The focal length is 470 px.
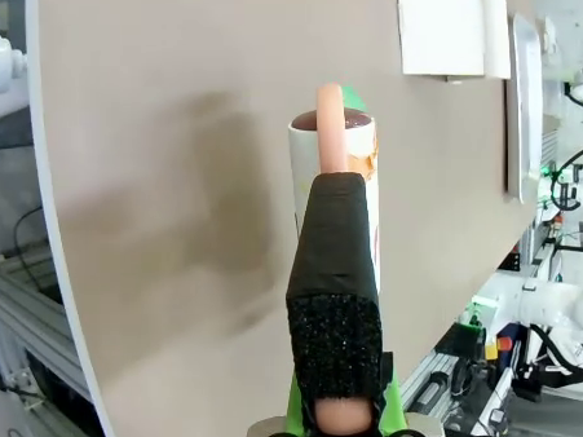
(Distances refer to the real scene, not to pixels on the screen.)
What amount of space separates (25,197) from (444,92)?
33.17 inches

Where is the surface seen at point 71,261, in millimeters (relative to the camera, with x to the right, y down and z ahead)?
(-96, 18, 189)

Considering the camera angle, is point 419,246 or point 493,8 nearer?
point 493,8

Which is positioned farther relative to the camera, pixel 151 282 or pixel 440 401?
pixel 440 401

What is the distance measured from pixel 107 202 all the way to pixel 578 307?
106.2cm

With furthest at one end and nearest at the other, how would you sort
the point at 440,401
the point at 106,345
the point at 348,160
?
1. the point at 440,401
2. the point at 106,345
3. the point at 348,160

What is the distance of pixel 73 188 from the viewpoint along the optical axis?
0.188m

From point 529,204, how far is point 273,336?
3.038ft

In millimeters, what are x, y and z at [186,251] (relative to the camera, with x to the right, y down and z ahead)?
(-55, 17, 242)

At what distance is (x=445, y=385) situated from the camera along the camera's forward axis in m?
0.967

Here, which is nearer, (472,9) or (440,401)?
(472,9)

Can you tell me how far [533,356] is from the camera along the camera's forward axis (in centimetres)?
207.6

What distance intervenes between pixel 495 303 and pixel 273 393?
0.898 m

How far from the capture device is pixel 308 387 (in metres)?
0.100

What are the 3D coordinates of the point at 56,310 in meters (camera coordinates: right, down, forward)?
(-0.315, 0.120, 0.565)

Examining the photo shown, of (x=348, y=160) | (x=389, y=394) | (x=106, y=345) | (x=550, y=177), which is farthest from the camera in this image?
(x=550, y=177)

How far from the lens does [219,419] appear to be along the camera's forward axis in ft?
0.881

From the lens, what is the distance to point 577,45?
10.146ft

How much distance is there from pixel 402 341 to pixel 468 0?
0.359 meters

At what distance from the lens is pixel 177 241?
0.237 m

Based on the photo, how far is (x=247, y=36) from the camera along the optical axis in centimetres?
26.1

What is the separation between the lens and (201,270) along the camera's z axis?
0.822ft

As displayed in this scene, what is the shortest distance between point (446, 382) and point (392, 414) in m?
0.987
